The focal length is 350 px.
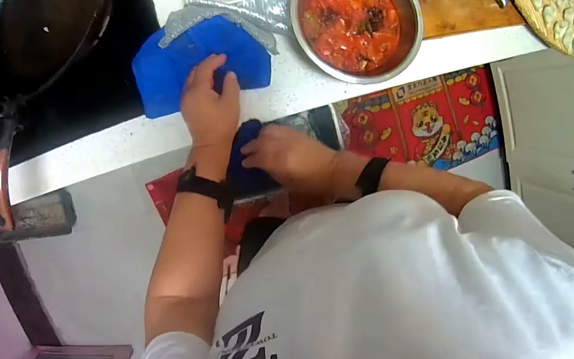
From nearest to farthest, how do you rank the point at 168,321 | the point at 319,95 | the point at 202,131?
1. the point at 168,321
2. the point at 202,131
3. the point at 319,95

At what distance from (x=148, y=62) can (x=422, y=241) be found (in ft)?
1.663

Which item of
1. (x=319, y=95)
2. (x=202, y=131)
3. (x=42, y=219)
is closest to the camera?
(x=202, y=131)

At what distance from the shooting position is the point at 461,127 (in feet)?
4.673

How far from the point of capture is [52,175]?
0.578m

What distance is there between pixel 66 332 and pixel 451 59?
2158mm

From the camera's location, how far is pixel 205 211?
1.398 ft

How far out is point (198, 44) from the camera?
1.781ft

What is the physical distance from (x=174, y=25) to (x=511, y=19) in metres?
0.662

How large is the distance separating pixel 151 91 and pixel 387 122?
1.075 metres

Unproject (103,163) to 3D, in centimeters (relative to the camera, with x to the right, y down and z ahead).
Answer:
(-33.4, -2.9, 58.1)

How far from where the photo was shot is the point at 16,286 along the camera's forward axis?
143.9 cm

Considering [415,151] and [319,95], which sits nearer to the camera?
[319,95]

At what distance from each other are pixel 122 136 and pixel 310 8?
40.1 centimetres

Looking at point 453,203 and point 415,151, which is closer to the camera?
point 453,203

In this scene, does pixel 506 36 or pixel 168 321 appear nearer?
pixel 168 321

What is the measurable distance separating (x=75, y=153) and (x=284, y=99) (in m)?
0.407

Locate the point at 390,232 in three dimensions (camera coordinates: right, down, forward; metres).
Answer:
(0.086, 0.043, 0.278)

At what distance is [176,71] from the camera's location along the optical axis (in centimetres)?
54.9

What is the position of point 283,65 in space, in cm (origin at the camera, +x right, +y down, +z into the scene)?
(-0.2, -19.1, 57.4)

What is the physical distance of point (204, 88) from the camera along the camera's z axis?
0.448 m

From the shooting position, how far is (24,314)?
4.912 ft

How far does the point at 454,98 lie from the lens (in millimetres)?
1395
